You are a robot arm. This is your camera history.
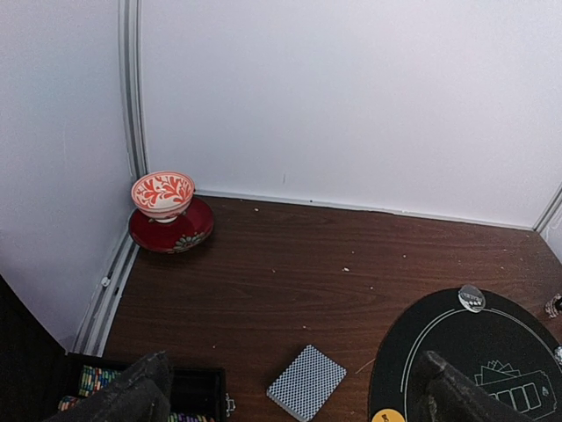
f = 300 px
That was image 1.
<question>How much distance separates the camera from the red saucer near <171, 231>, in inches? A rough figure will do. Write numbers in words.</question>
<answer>Twenty inches.</answer>
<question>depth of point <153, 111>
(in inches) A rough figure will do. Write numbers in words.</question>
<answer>Twenty inches.</answer>
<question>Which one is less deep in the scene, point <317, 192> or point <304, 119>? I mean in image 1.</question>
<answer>Point <304, 119>.</answer>
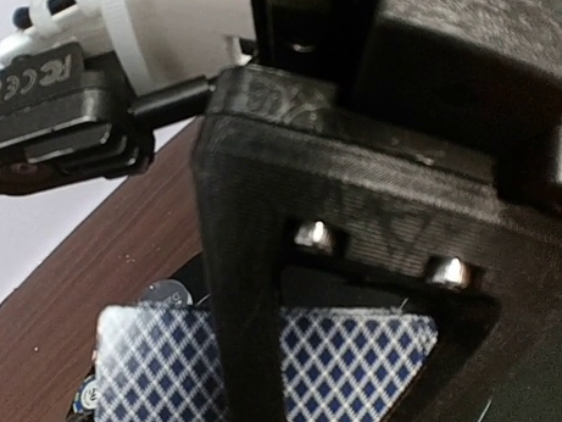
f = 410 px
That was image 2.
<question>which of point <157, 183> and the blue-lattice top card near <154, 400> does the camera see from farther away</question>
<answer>Point <157, 183>.</answer>
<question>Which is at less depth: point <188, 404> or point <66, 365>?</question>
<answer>Point <188, 404>.</answer>
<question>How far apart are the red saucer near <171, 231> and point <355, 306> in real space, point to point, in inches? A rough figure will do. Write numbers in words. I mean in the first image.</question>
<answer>Thirteen inches.</answer>
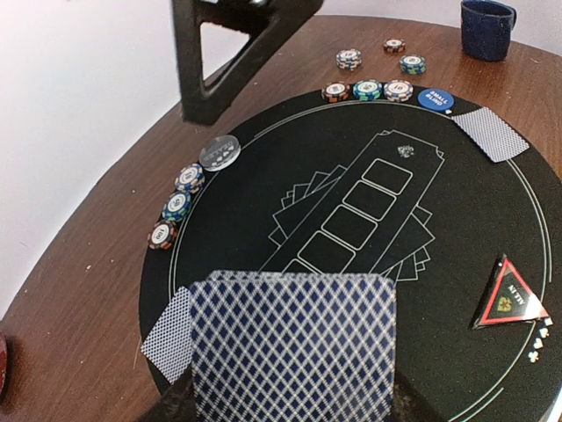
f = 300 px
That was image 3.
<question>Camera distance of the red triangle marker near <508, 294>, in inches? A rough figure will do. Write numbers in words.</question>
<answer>Seven inches.</answer>
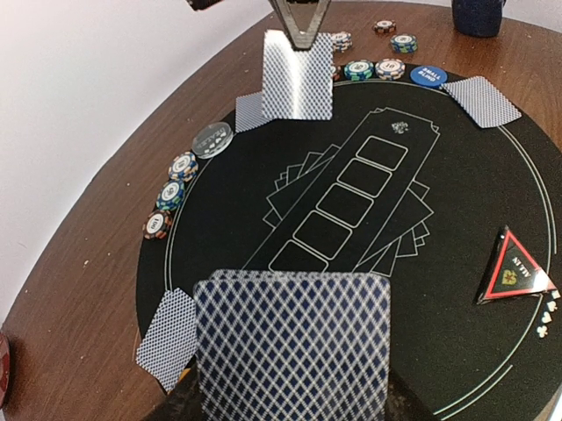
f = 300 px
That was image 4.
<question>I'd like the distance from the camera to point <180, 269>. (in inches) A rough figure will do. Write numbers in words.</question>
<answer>Eleven inches.</answer>
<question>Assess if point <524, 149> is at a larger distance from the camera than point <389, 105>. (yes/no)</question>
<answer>No.</answer>
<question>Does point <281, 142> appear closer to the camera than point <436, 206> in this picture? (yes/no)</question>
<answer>No.</answer>
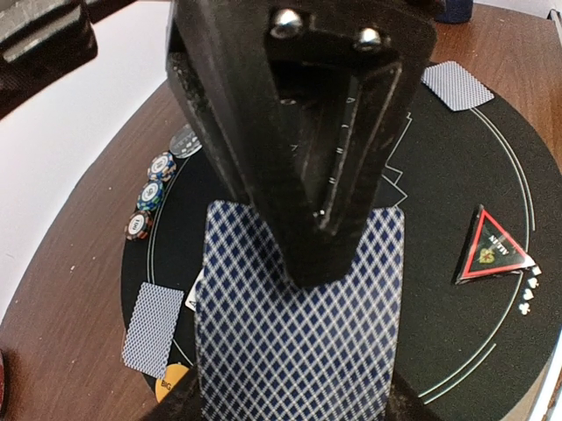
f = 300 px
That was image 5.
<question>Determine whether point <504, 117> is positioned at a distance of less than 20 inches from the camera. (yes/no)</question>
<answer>Yes.</answer>
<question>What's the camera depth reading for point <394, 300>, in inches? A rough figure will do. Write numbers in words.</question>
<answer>Three inches.</answer>
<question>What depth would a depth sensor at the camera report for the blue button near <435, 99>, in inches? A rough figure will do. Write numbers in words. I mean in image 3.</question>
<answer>Thirteen inches.</answer>
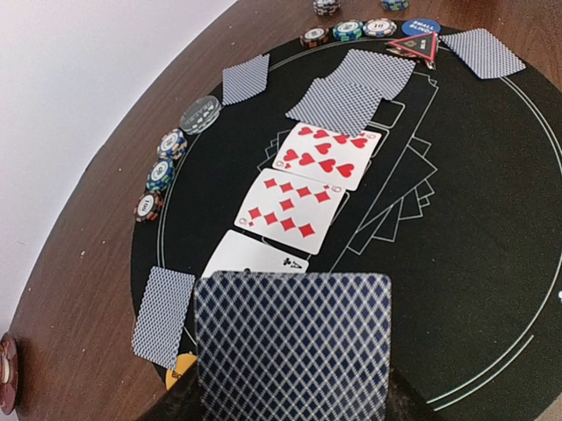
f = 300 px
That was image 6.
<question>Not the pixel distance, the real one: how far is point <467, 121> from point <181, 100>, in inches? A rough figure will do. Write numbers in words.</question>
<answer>Fifteen inches.</answer>
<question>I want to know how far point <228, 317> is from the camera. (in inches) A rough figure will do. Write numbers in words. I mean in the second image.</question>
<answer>Two inches.</answer>
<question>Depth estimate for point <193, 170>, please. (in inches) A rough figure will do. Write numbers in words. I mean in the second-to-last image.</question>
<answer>Fourteen inches.</answer>
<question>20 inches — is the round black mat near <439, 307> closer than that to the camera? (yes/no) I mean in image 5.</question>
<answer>Yes.</answer>
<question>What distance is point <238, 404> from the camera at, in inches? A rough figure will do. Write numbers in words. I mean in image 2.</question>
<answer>Two inches.</answer>
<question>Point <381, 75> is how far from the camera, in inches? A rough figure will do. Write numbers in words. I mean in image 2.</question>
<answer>Two inches.</answer>
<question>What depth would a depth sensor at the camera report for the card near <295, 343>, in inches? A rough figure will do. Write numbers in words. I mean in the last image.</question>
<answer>Three inches.</answer>
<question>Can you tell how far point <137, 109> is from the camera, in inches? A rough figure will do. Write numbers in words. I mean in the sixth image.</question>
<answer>Nineteen inches.</answer>
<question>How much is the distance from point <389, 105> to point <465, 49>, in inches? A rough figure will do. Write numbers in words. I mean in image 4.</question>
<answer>Seven inches.</answer>
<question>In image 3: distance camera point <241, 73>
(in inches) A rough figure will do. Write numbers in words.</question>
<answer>Five inches.</answer>
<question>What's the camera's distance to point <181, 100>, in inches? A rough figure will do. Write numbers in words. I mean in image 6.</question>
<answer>Sixteen inches.</answer>
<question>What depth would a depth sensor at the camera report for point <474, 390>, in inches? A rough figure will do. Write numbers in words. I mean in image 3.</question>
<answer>Six inches.</answer>
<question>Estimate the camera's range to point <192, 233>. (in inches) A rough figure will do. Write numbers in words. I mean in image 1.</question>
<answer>Twenty inches.</answer>
